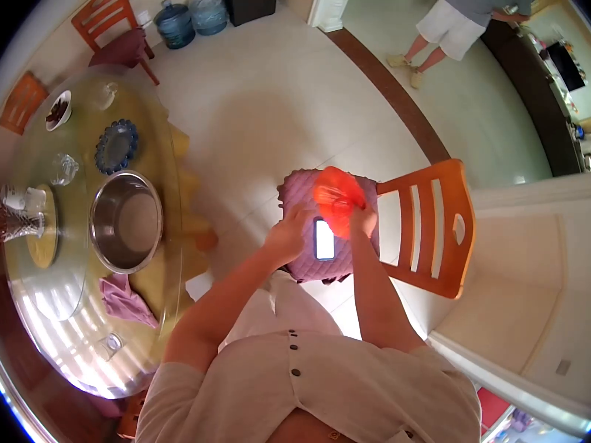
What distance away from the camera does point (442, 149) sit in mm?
1433

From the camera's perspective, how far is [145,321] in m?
0.528

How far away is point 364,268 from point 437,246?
13.96 inches

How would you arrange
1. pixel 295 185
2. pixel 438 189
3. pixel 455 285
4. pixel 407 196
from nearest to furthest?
pixel 455 285, pixel 438 189, pixel 407 196, pixel 295 185

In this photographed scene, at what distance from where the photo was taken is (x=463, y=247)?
52.7cm

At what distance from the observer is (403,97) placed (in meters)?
1.406

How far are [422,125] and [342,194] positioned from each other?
4.283 ft

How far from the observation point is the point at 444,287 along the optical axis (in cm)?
56.6

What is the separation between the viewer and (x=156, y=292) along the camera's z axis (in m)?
0.543

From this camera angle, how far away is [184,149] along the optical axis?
77.7 centimetres

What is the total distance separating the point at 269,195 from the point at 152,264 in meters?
0.828

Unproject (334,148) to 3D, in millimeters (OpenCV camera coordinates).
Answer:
(220, -417, 1247)

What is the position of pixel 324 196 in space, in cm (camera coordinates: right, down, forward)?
(8.3, -7.0, 64.5)

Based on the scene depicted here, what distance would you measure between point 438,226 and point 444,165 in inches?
7.82

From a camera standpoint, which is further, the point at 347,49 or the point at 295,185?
the point at 347,49

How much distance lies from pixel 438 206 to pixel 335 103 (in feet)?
3.065

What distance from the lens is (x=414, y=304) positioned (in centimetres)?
133.8

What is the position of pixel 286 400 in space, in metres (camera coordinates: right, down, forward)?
(-0.012, 0.190, 0.188)

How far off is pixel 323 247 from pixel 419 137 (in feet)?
3.968

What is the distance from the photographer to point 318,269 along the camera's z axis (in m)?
0.903

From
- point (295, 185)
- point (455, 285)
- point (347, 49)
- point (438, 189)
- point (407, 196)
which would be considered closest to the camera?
point (455, 285)

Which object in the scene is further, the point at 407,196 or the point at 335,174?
the point at 407,196
